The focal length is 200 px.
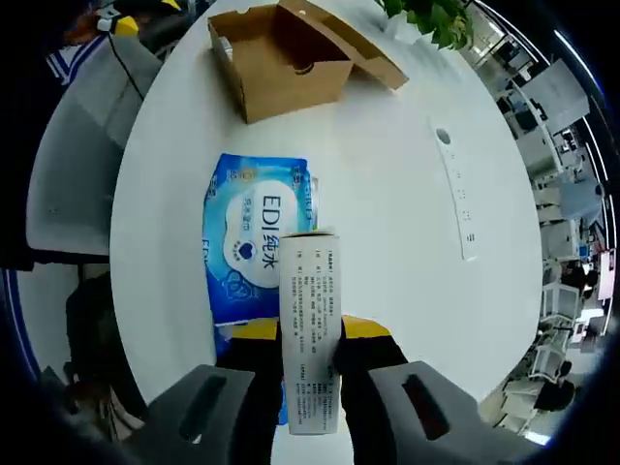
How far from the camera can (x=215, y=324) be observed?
17.9 cm

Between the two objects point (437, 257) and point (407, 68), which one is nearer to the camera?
point (437, 257)

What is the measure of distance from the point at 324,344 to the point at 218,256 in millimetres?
147

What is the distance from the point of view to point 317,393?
7.7 centimetres

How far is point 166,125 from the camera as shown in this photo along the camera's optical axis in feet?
0.771

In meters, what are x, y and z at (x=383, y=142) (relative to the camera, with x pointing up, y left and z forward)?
(0.137, -0.114, 0.289)

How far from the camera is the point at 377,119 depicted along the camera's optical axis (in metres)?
0.297

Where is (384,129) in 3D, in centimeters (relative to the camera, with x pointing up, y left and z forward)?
(16.7, -12.2, 29.6)

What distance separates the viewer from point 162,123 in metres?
0.234

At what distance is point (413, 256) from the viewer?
0.867 ft

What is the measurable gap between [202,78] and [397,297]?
1.601 feet

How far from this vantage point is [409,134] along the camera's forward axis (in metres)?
0.305

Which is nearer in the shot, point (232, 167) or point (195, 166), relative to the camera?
point (232, 167)

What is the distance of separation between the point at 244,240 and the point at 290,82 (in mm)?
199

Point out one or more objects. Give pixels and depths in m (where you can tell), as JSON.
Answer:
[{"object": "small white printed carton", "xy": [308, 291], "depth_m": 0.087}, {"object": "box", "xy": [281, 58], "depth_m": 0.290}, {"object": "grey chair", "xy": [77, 165]}, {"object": "white power strip", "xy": [455, 195], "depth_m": 0.301}, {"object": "blue pack", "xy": [247, 242], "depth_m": 0.195}]

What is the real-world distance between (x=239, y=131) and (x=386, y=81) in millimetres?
259

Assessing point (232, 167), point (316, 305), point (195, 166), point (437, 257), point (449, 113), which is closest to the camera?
point (316, 305)

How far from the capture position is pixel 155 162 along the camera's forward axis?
224 millimetres
